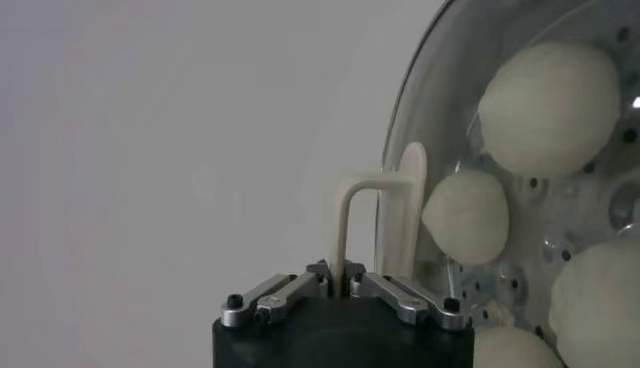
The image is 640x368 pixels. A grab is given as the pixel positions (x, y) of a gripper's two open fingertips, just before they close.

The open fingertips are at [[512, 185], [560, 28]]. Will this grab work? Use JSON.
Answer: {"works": true}

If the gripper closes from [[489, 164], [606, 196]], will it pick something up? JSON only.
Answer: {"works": false, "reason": "slips"}

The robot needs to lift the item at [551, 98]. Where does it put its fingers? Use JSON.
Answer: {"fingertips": [[531, 192], [572, 28]]}

